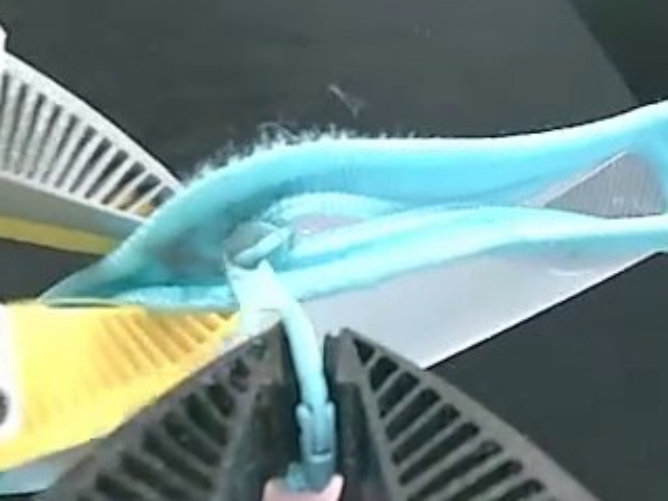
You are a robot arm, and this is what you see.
please estimate depth for the spot at (547, 65)
[inches] Number only.
20.5
distance camera the spot at (351, 360)
[inches] Number only.
4.9
Say which is nearer to the lens: the spot at (203, 5) or the spot at (573, 38).
spot at (203, 5)
What's the camera's distance to the spot at (51, 389) in inches? Number only.
5.8
What distance is there between the spot at (547, 65) and the spot at (203, 5) in inches? Number only.
7.7
